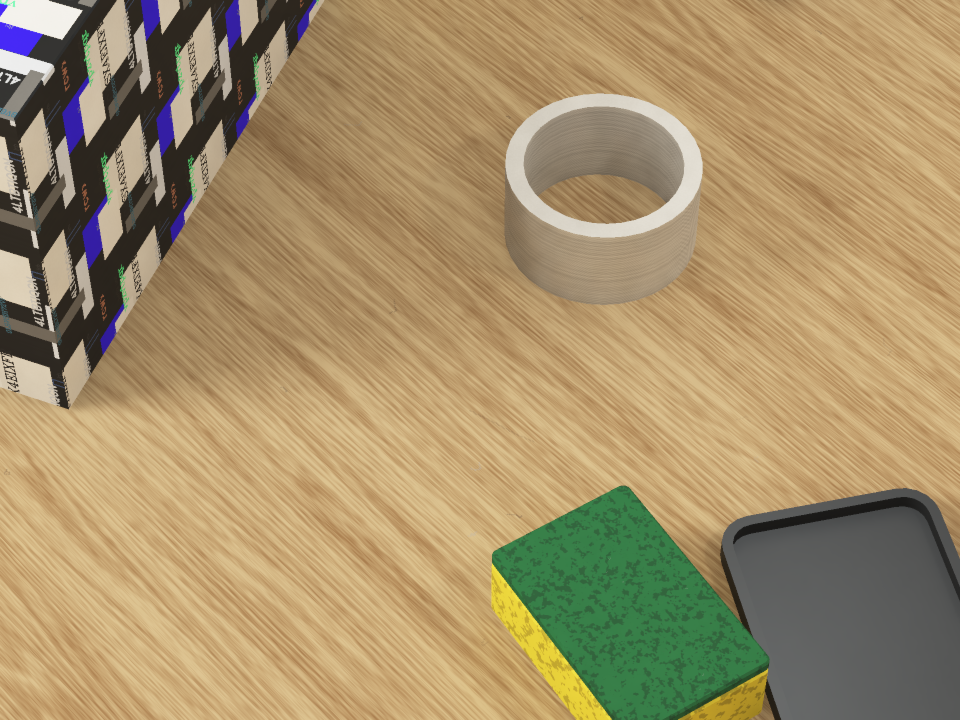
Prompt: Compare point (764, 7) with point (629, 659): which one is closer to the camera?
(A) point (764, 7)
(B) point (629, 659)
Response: B

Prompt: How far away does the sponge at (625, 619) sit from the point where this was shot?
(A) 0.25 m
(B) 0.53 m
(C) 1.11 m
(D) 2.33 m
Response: C

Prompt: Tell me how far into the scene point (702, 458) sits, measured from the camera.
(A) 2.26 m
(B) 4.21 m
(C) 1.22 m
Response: C

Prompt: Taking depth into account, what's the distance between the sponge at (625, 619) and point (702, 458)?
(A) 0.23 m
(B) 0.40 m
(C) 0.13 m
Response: C

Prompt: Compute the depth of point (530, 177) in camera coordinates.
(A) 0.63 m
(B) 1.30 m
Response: B

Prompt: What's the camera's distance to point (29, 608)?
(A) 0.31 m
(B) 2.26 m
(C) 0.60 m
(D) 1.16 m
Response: D

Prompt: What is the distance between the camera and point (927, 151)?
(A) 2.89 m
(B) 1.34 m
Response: B

